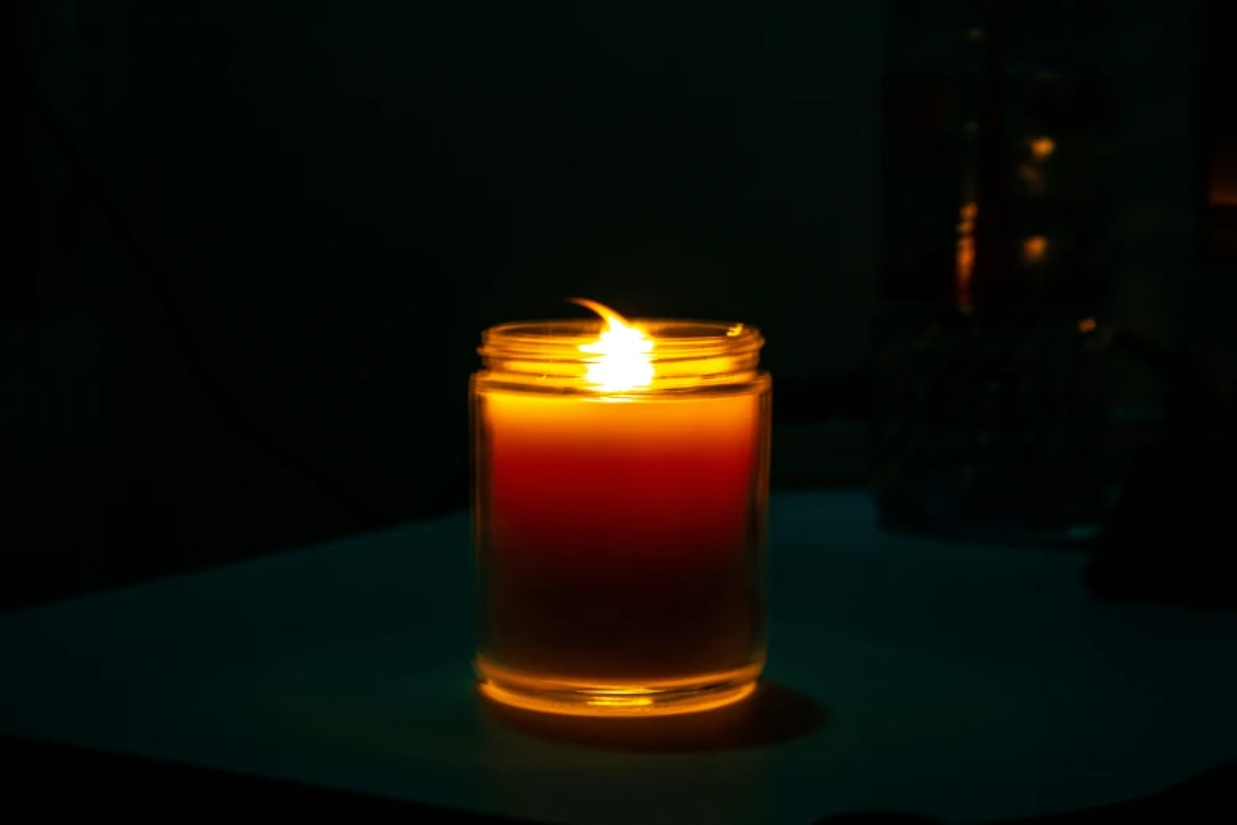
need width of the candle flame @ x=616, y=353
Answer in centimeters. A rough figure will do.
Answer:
Around 2cm, I'd say.
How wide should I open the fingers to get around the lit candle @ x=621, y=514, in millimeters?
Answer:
roughly 69mm
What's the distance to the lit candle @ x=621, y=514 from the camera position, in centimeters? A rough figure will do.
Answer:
Its depth is about 53cm.
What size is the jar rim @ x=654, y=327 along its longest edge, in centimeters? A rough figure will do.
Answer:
About 7cm.
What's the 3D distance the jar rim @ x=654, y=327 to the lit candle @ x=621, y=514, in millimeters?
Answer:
Best guess: 67mm.
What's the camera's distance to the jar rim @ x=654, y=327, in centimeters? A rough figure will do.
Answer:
The camera is 58cm from the jar rim @ x=654, y=327.
